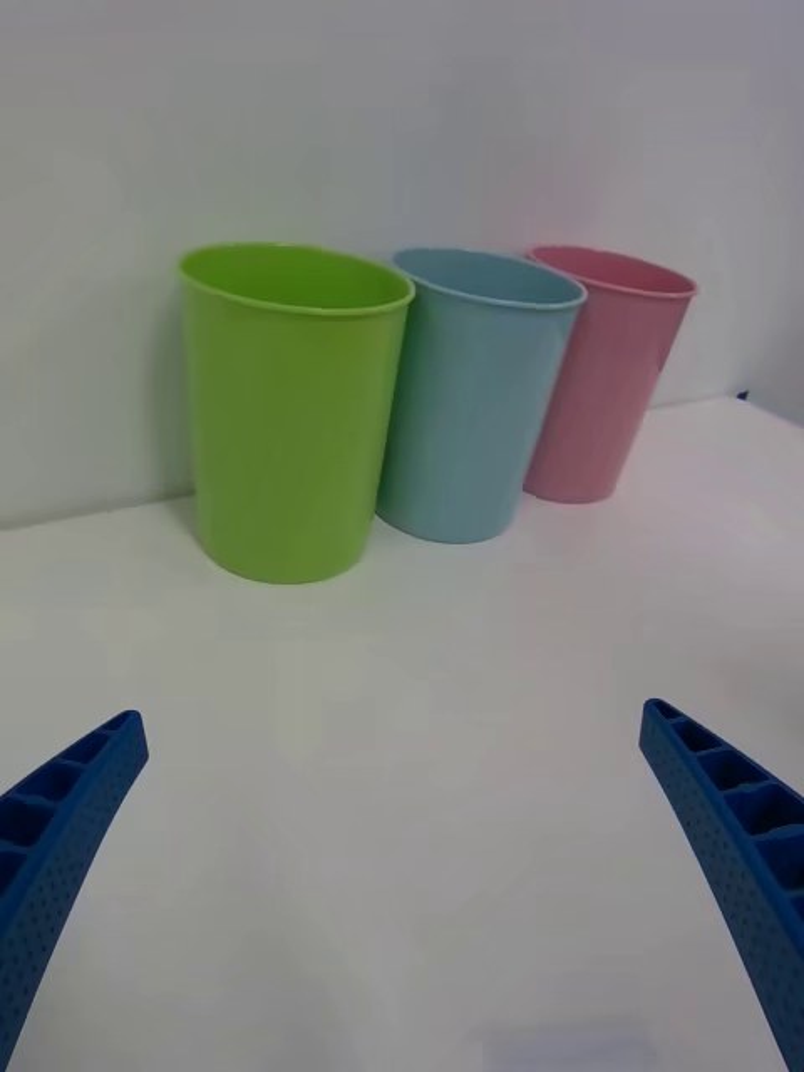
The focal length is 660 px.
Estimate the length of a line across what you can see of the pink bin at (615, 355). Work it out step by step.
True size ≈ 25.5 cm
Edge pixels: (609, 495), (611, 254)
Size in the image = √((611 - 609)² + (495 - 254)²) = 241 px
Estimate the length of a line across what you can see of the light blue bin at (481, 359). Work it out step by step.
True size ≈ 26.5 cm
Edge pixels: (472, 542), (491, 254)
Size in the image = √((491 - 472)² + (542 - 254)²) = 289 px
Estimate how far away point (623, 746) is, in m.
0.433
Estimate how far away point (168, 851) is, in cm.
33.7
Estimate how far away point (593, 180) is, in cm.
65.8
